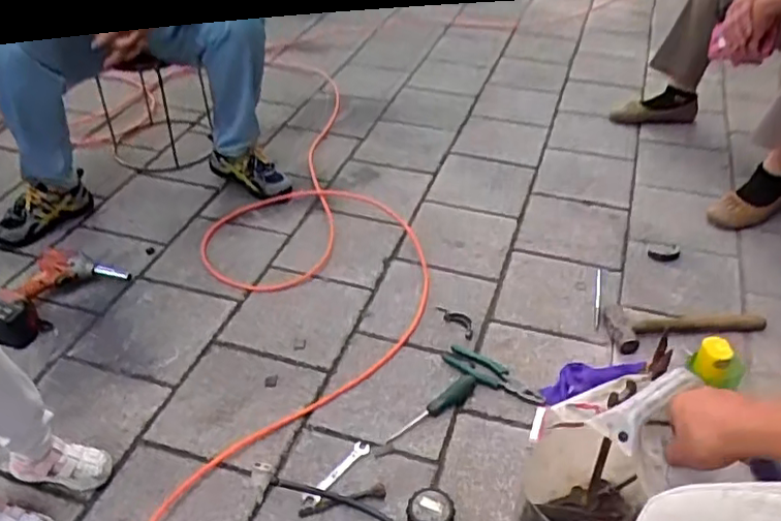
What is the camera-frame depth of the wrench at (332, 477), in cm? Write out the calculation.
Edge pixels: (305, 503), (367, 443)
Real span across the view ≈ 14.1 cm
Span in the image = √((367 - 305)² + (503 - 443)²) = 86 px
Focal length ≈ 650 px
Distance = focal length · real span / span in the image = 650 · 14.1 / 86 = 106.6 cm
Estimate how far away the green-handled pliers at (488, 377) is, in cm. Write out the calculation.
Edge pixels: (442, 355), (545, 401)
Real span across the view ≈ 21.6 cm
Span in the image = √((545 - 442)² + (401 - 355)²) = 113 px
Distance = focal length · real span / span in the image = 650 · 21.6 / 113 = 124.2 cm
